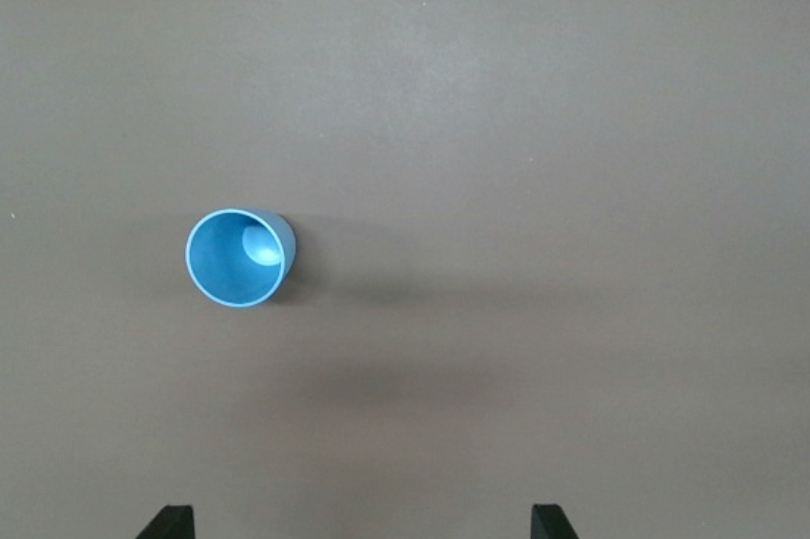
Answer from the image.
Q1. Could you tell me how far to the left or right the blue cup is from the fingers? Measure in inches. Positive means left.
A1. 5.6

Q2. How far forward along the approach axis does the blue cup sit relative to the gripper's fingertips? Measure in inches.
A2. 15.0

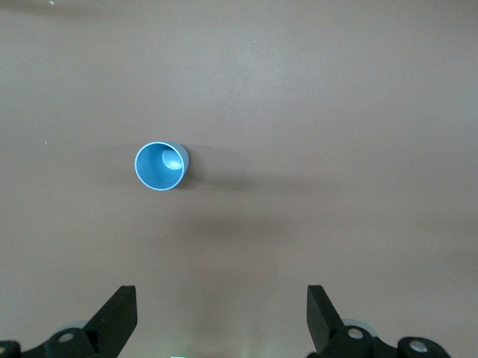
Q3. Could you tell me how far to the left or right the blue cup is from the fingers? Measure in inches. Count left as positive.
A3. 5.5

Q4. How far forward along the approach axis does the blue cup sit relative to the gripper's fingertips? Measure in inches.
A4. 15.3

